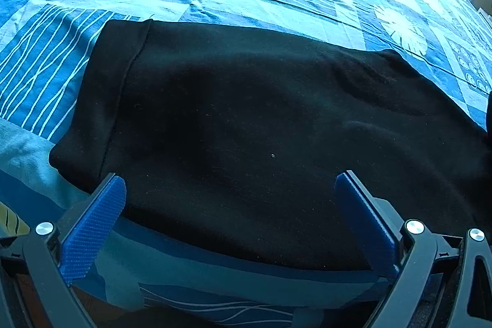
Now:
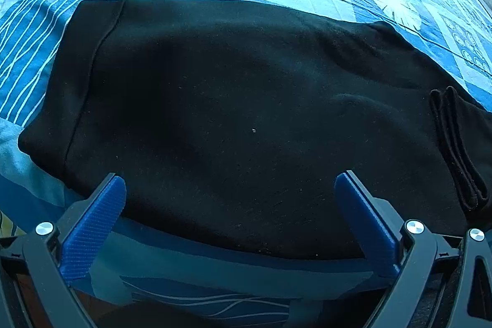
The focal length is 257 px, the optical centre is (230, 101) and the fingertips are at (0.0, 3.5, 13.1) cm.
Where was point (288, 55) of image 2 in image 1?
[304, 84]
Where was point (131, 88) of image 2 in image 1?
[161, 112]
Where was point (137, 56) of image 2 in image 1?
[166, 81]
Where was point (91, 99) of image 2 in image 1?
[121, 121]
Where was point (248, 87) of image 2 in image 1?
[269, 115]
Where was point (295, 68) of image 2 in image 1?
[311, 97]
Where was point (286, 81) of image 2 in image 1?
[302, 109]
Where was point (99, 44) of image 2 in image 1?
[129, 66]
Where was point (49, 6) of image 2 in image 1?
[72, 21]
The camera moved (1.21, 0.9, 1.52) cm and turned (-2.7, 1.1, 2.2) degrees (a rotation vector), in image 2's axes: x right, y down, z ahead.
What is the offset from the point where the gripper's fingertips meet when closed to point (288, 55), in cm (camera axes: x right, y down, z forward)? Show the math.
Same point in image 1: (304, 84)
Lens distortion: too large to triangulate
Estimated depth ≈ 18.1 cm
Right of the camera ≈ 4.2 cm
Down from the camera ≈ -3.4 cm
Offset = (right, down, depth) - fingertips = (4.2, -3.4, 18.1) - (0.0, 3.5, 13.1) = (4.2, -6.9, 5.0) cm
Between the fingers? no
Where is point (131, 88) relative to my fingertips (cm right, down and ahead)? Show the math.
Same point in image 1: (161, 112)
Lens distortion: too large to triangulate
Estimated depth ≈ 14.8 cm
Right of the camera ≈ -6.0 cm
Down from the camera ≈ -0.8 cm
Offset = (right, down, depth) - fingertips = (-6.0, -0.8, 14.8) - (0.0, 3.5, 13.1) = (-6.0, -4.3, 1.7) cm
Between the fingers? no
